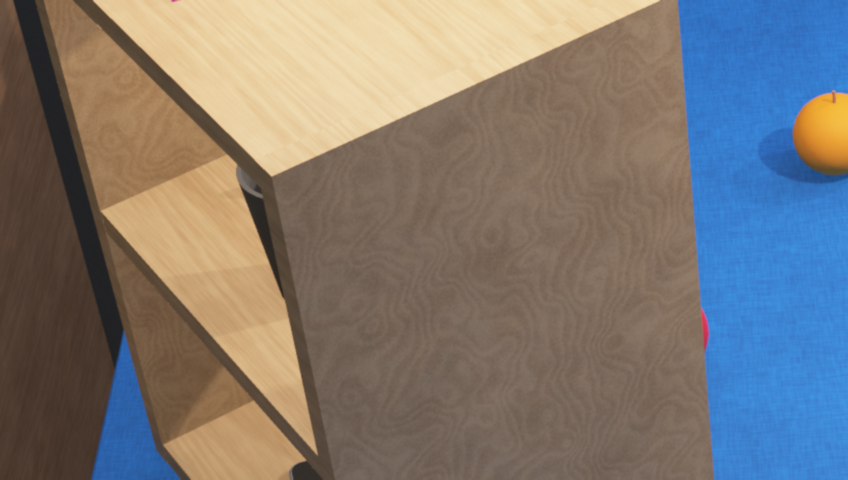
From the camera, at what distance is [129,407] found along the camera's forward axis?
171.6 centimetres

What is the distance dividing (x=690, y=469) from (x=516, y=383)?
172 millimetres

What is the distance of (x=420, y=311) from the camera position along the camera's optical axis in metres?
1.285

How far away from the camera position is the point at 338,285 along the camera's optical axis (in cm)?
124.5

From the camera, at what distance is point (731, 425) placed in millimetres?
1622

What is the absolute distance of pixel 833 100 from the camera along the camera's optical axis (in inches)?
70.59

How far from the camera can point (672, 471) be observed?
1461mm

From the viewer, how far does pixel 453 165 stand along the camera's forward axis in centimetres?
124.6

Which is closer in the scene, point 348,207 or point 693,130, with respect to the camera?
point 348,207

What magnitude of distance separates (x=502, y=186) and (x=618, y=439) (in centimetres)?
22.0

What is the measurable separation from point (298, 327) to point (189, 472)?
0.401m

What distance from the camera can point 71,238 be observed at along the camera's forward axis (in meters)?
2.530

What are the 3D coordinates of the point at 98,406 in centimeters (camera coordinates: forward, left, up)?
(259.0, 34.8, -17.8)

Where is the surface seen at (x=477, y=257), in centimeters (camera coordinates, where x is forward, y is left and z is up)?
(128.7, -2.8, -0.9)

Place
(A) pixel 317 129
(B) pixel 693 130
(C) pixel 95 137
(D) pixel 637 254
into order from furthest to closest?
(B) pixel 693 130, (C) pixel 95 137, (D) pixel 637 254, (A) pixel 317 129

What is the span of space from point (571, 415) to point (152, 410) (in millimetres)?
365

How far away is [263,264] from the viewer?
57.67 inches

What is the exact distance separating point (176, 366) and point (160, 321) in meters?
0.041

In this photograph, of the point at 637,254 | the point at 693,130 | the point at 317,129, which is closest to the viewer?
the point at 317,129

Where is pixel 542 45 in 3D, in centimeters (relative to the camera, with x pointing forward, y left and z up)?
(124.6, -6.1, 10.0)

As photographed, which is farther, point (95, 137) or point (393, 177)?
point (95, 137)

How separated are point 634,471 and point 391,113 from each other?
1.097 feet
